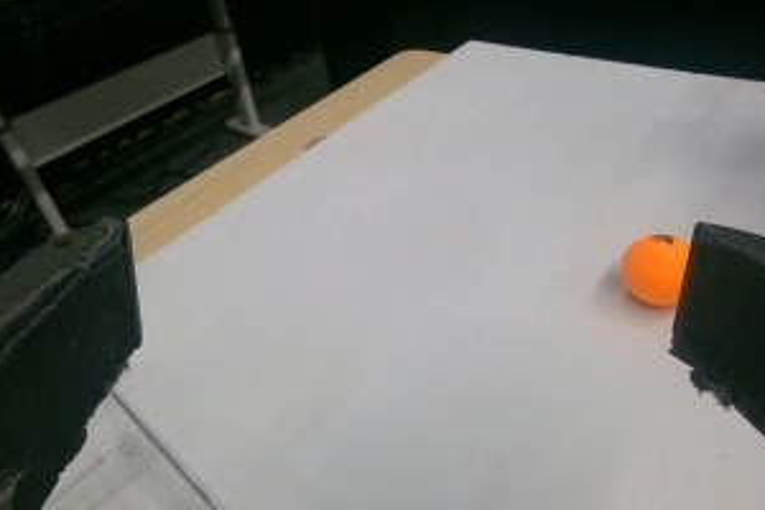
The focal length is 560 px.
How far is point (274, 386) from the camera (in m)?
0.317
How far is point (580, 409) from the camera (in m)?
0.277
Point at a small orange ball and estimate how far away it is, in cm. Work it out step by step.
Pixel: (656, 256)
Endpoints: (645, 301), (661, 236)
Apparent size = √((661 - 645)² + (301 - 236)²) = 67 px
True size ≈ 3.7 cm
Distance from the camera = focal length × true size / apparent size = 560 × 3.7 / 67 = 30.9 cm
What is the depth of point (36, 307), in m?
0.061
